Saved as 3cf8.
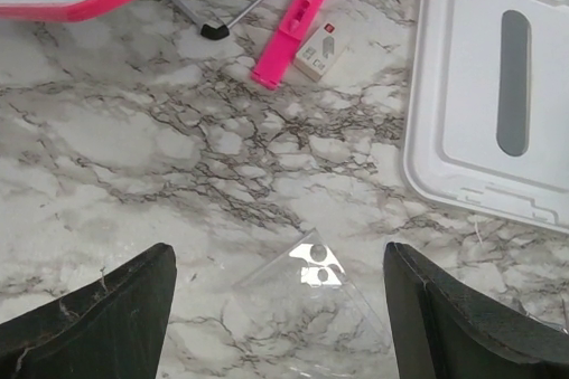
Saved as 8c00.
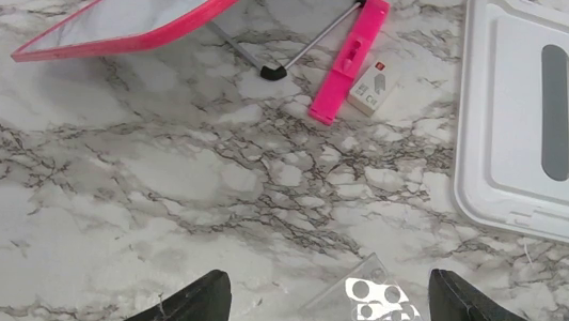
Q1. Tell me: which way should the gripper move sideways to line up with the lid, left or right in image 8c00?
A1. Right

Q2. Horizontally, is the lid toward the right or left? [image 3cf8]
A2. Right

